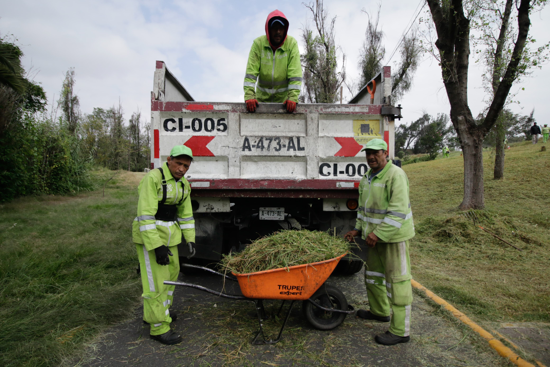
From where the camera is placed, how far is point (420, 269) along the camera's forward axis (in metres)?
4.89

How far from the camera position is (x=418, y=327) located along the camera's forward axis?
315 cm

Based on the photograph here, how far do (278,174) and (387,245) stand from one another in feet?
4.67

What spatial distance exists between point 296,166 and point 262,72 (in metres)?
1.52

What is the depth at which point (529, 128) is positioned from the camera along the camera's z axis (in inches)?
1156

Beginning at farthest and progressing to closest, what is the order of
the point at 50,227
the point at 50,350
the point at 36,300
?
the point at 50,227 > the point at 36,300 > the point at 50,350

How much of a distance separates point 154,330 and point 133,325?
441mm

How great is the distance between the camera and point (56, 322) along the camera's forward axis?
3002 millimetres

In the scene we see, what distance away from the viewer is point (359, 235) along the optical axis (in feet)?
11.2

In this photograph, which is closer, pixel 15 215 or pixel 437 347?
pixel 437 347

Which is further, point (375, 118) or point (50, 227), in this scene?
point (50, 227)

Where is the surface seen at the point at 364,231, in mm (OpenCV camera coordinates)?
(888, 476, 3176)

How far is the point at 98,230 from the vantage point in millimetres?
7035

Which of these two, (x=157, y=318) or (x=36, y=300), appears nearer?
(x=157, y=318)

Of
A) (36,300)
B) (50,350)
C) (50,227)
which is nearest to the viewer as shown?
(50,350)

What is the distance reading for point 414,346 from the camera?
9.22 feet

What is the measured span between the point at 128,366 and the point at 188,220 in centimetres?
133

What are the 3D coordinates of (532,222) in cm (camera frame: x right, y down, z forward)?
(551, 82, 682)

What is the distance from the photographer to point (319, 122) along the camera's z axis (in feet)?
12.2

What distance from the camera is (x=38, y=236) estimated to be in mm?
6238

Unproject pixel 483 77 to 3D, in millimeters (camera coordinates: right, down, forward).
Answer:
(5728, -2892, 8758)

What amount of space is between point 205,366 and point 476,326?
2497mm

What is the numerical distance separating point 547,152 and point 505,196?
6.69 meters
